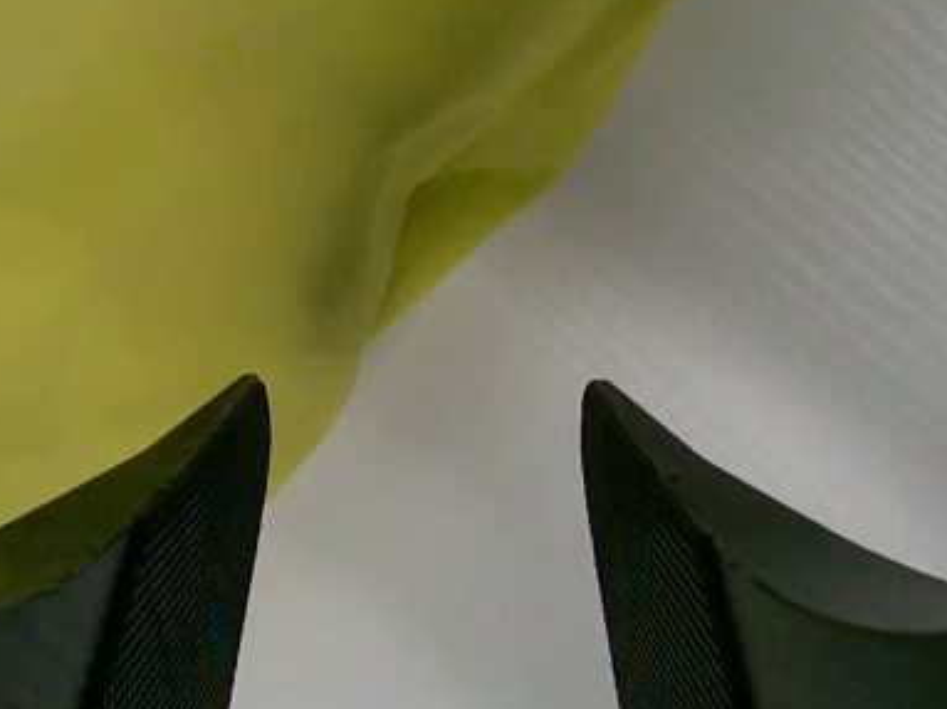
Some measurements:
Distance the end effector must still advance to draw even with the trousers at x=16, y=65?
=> 95 mm
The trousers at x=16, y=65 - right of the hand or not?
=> no
